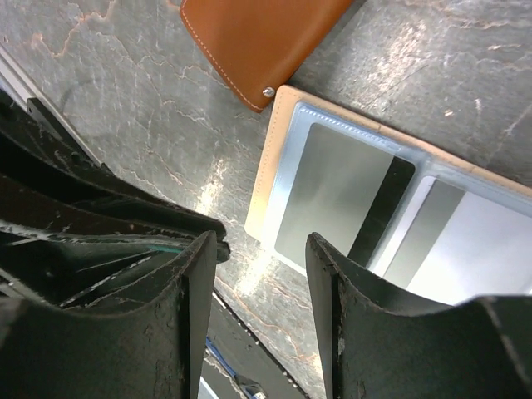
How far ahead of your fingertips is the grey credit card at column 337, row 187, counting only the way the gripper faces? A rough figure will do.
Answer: 31mm.
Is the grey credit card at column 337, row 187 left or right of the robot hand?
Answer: Right.
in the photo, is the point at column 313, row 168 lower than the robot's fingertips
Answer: No.
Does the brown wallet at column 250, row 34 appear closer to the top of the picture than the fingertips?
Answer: Yes.
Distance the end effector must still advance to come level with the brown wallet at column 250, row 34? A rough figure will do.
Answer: 91mm.
